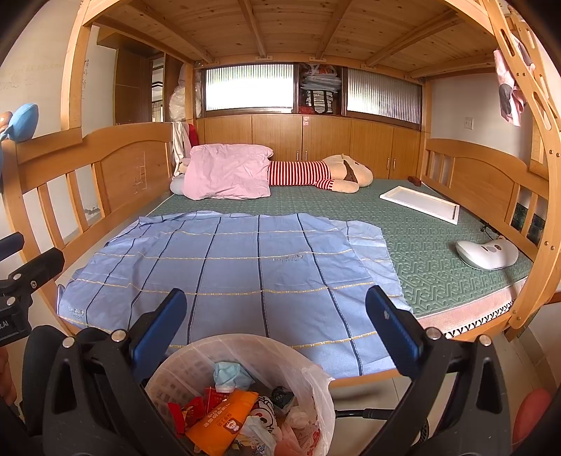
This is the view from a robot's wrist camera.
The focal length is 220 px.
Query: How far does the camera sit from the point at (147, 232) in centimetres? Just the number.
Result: 76.6
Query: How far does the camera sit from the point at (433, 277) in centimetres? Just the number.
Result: 52.0
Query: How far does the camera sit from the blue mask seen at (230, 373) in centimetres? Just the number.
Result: 30.5
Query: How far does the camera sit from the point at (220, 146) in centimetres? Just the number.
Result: 131.1
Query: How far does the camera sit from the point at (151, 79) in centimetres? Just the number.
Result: 221.6
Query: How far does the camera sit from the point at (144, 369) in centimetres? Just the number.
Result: 6.0
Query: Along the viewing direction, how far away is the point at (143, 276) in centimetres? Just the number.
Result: 52.7
